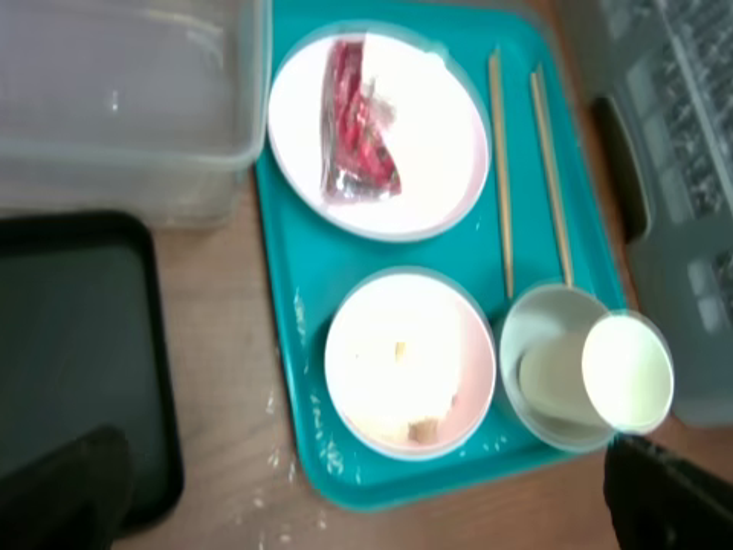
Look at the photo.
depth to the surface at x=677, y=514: 7 cm.
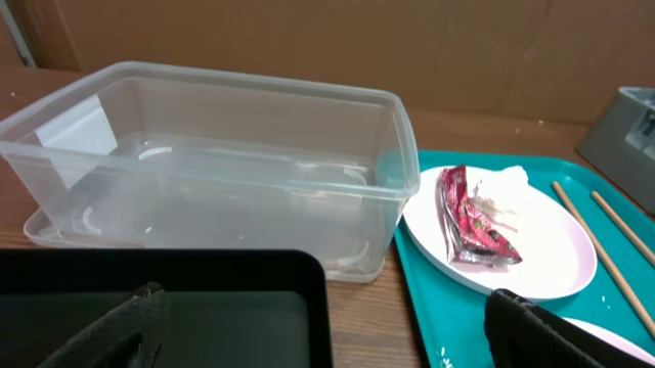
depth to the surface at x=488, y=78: 57 cm.
